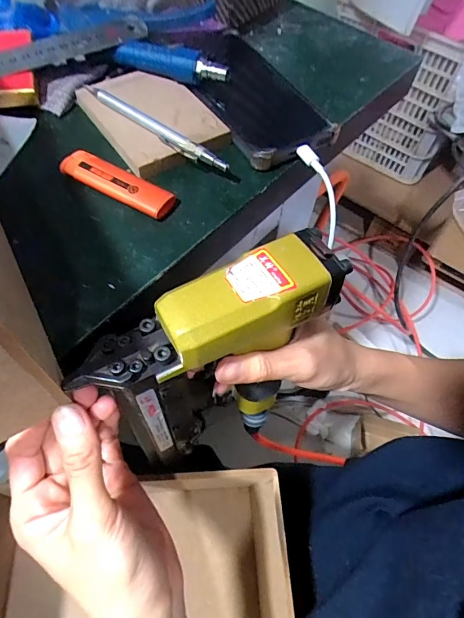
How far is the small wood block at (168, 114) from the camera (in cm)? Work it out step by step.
Edges: (127, 74), (224, 172)
Real size parallel to the image plane ~ 10.6 cm
Size in the image = sqrt((224 - 127)**2 + (172 - 74)**2) = 138 px
Focal length ~ 400 px
Depth = focal length * real size / size in the image = 400 * 10.6 / 138 = 30.7 cm
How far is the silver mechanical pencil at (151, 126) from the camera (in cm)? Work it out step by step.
Edges: (84, 87), (229, 170)
Real size parallel to the image plane ~ 12.2 cm
Size in the image = sqrt((229 - 84)**2 + (170 - 87)**2) = 167 px
Depth = focal length * real size / size in the image = 400 * 12.2 / 167 = 29.2 cm
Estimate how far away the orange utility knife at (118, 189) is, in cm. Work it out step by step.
Edges: (63, 158), (172, 211)
Real size parallel to the image plane ~ 8.3 cm
Size in the image = sqrt((172 - 63)**2 + (211 - 158)**2) = 121 px
Depth = focal length * real size / size in the image = 400 * 8.3 / 121 = 27.4 cm
